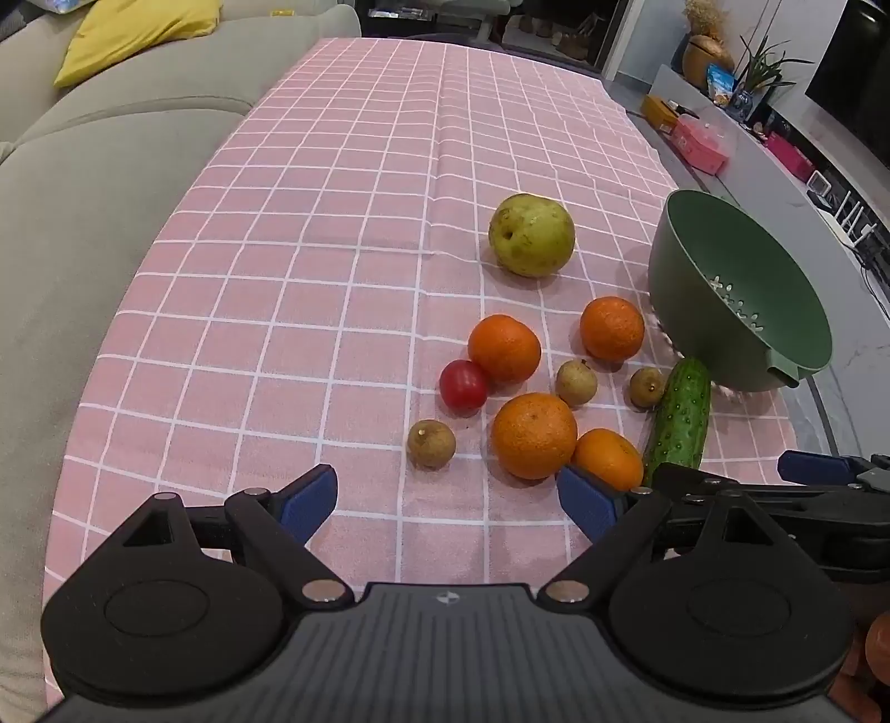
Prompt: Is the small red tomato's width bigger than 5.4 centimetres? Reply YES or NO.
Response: NO

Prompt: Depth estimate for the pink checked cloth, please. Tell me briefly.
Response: It's 25.5 centimetres away.

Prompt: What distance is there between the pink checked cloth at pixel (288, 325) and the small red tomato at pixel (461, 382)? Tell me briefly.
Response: 12.0 centimetres or so.

